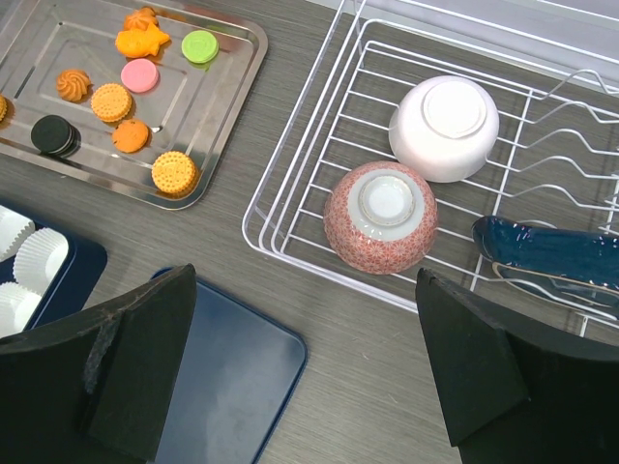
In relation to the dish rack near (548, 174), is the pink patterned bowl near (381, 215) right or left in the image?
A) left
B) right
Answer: A
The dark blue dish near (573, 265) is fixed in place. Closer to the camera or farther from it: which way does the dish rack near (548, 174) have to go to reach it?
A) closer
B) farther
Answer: A
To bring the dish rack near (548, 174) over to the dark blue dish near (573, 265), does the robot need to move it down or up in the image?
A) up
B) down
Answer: B
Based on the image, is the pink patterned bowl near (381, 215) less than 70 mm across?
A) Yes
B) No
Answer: B
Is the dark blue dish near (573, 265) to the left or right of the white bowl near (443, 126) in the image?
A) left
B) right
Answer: B
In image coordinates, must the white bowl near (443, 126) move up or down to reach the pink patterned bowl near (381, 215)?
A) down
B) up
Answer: A
